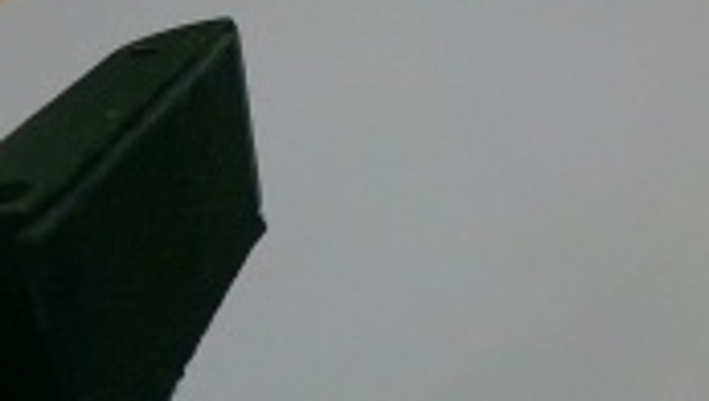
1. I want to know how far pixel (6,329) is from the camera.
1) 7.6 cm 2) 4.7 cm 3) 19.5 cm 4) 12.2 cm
1) 7.6 cm
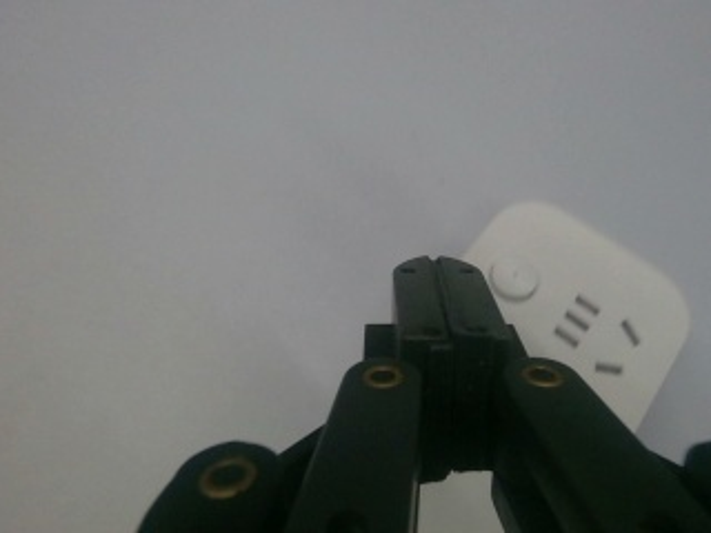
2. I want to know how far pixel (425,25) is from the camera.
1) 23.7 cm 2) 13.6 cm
1) 23.7 cm
